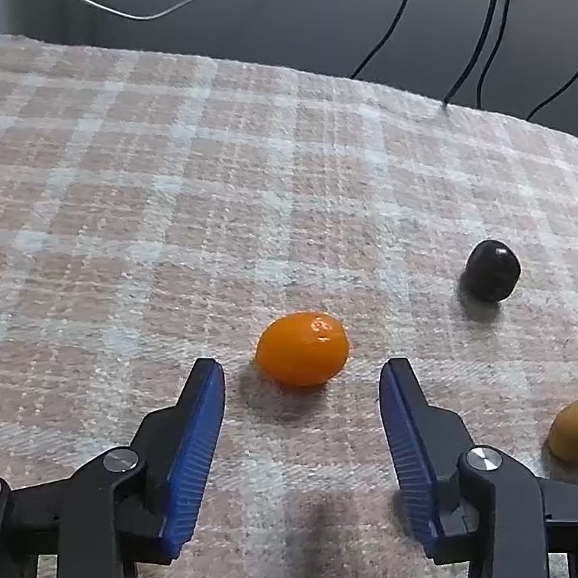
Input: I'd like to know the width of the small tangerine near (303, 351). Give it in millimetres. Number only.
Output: 29
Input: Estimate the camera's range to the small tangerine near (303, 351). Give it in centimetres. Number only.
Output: 14.0
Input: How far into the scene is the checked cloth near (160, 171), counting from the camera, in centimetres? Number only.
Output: 19.8
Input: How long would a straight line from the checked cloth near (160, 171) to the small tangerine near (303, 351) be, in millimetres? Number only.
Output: 107
